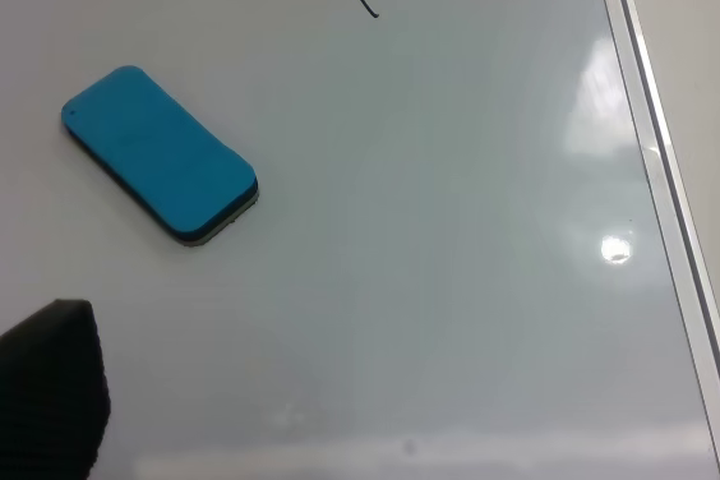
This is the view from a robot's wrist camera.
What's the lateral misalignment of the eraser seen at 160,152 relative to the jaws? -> Just about 13 centimeters left.
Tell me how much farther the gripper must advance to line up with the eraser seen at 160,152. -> That'd be 27 centimeters.
